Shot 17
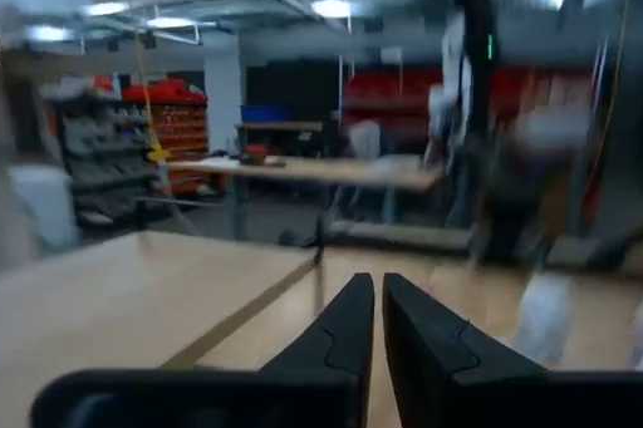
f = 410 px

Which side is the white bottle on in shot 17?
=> right
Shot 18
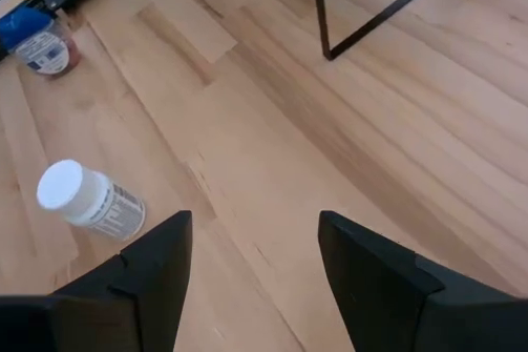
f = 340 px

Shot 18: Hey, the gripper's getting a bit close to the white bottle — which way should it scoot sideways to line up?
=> left
